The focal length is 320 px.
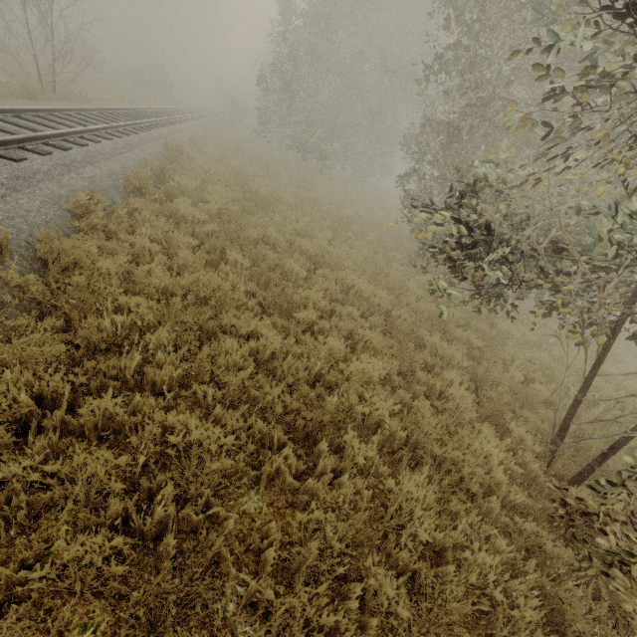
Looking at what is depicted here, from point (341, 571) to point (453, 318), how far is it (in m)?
6.49

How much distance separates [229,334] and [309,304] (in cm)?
187

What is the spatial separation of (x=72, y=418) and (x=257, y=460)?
1804mm

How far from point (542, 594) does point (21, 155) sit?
34.9 ft

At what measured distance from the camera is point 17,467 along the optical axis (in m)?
2.49

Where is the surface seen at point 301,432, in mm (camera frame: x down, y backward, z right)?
(1311, -3664, -200)

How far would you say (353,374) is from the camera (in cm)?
456

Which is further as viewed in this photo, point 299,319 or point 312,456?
point 299,319

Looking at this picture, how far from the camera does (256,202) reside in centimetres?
1141

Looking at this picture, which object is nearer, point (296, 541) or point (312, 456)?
point (296, 541)

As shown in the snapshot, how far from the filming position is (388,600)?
8.29 feet

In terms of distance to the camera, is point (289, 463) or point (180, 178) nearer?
point (289, 463)

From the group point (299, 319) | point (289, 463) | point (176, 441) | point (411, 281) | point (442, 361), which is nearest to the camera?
point (176, 441)

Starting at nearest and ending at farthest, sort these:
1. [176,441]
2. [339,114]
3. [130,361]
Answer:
[176,441] < [130,361] < [339,114]

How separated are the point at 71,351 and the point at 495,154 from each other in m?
6.95

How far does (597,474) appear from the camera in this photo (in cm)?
499

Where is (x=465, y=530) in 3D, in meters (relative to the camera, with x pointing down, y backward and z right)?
(2.33, -3.52, 1.62)

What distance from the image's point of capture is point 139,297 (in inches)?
179

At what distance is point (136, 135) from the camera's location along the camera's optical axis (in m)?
12.5

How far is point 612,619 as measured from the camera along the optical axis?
3.15 m

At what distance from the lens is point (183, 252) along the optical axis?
599 centimetres

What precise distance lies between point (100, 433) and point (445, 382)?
5021mm
